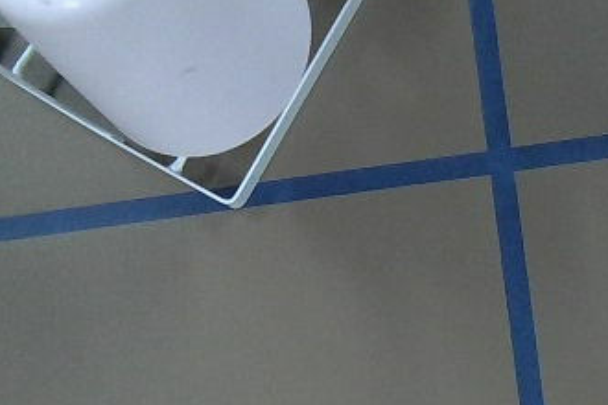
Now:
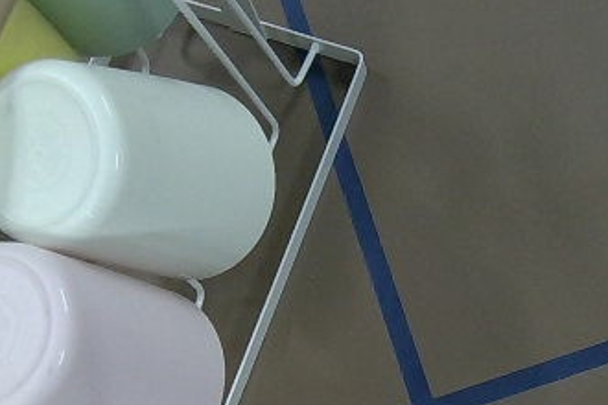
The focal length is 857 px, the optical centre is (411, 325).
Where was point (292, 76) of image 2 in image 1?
out of view
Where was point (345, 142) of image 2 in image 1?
out of view
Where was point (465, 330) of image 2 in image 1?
[562, 78]
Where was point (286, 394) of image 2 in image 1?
[351, 113]
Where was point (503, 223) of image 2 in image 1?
out of view
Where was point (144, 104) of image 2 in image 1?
out of view
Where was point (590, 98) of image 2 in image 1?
out of view
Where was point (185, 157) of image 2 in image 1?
out of view
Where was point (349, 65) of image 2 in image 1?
out of view
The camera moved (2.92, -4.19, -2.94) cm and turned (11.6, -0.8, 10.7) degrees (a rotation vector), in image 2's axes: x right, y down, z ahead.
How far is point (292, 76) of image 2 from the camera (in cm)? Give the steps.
Match in image 1: out of view, so can't triangulate
Depth by eye ≈ 41.3 cm
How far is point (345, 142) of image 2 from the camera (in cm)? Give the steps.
Match in image 1: out of view, so can't triangulate
Depth by eye ≈ 41.8 cm
